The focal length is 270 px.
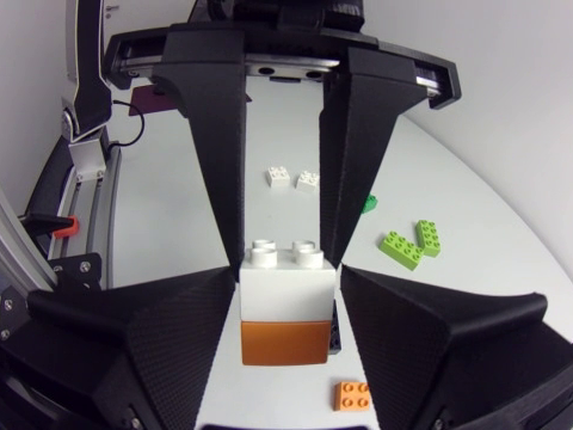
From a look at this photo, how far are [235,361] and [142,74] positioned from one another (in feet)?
0.857

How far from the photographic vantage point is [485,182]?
619 millimetres

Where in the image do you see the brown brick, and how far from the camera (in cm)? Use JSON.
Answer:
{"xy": [283, 342], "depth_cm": 8.7}

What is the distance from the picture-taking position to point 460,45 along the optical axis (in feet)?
1.863

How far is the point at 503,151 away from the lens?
0.555m

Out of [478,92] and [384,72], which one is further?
[478,92]

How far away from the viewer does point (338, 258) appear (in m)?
0.097

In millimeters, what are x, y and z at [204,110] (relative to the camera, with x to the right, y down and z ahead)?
(-26, -32, 78)

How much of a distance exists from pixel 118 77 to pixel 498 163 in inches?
32.64

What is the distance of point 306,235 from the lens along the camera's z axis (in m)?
0.388

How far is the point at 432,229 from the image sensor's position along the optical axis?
1.331ft

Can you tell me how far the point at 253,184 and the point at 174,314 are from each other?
403mm

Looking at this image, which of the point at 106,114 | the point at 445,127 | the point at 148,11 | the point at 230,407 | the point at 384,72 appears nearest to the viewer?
the point at 384,72

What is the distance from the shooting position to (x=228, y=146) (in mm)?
81

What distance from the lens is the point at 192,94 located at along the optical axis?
76 millimetres

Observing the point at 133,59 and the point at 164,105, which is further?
the point at 164,105

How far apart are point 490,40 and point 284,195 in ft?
2.351

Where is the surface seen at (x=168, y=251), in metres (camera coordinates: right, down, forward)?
(-0.154, 0.049, 0.331)
